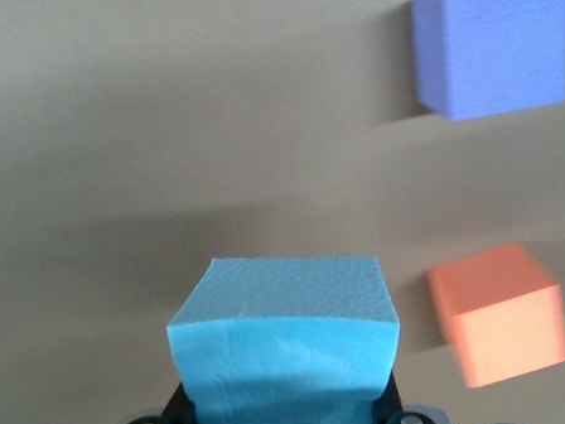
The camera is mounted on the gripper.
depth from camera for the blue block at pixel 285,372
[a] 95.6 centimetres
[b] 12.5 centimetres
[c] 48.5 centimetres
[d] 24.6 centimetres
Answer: b
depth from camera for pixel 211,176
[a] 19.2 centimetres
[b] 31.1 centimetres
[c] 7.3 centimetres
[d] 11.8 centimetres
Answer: b
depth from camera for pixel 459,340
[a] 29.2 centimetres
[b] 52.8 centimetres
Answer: a
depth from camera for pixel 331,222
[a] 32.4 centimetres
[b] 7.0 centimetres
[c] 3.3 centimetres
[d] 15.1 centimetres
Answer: a
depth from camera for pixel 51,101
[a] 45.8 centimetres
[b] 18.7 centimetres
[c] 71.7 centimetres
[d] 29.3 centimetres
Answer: d
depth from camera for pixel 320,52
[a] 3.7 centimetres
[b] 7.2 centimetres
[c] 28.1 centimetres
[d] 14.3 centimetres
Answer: c
